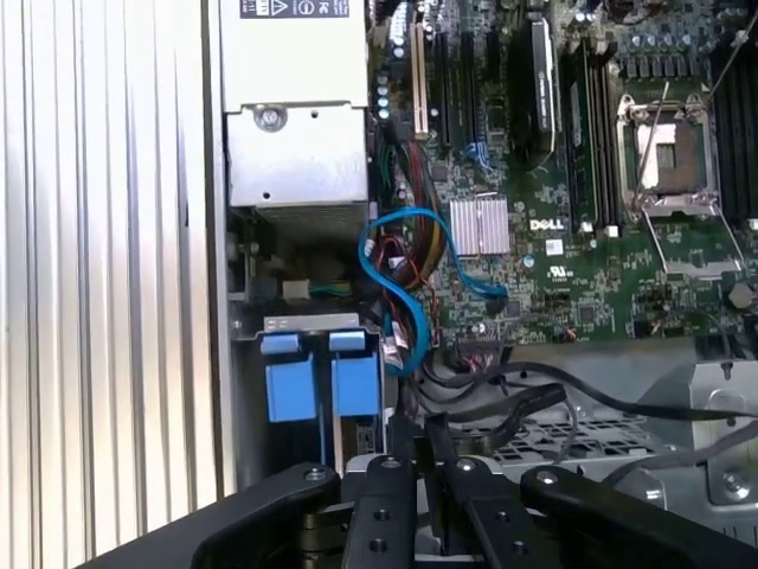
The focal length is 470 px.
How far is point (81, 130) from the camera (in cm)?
36.3
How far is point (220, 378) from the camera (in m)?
0.203
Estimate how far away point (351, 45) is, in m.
0.213
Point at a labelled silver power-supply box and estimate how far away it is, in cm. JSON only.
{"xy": [296, 83], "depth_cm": 21.0}
